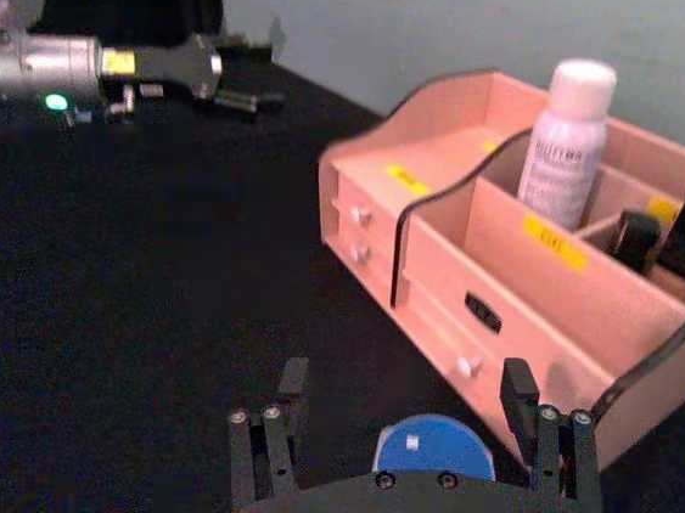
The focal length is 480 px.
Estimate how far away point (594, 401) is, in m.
0.22
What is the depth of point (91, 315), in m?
0.36
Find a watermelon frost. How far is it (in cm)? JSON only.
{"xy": [432, 450], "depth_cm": 22.4}
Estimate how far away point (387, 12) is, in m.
0.64
